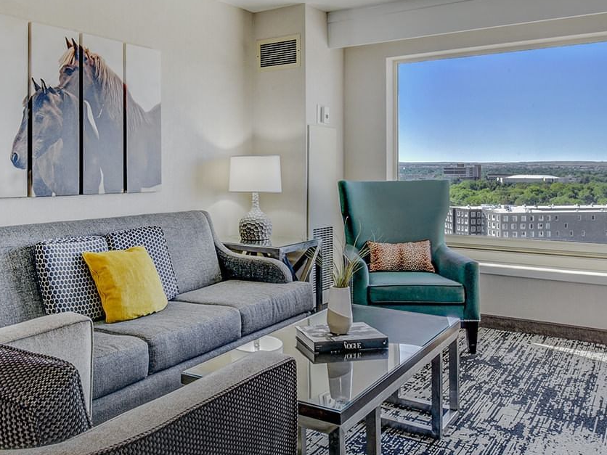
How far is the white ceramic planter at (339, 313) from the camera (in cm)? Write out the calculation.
Edges: (339, 287), (339, 335)
True span ≈ 19.5 cm
Span in pixels = 335 − 287 = 48 px
Focal length ≈ 610 px
Depth = focal length × true span / span in pixels = 610 × 19.5 / 48 = 247.8 cm
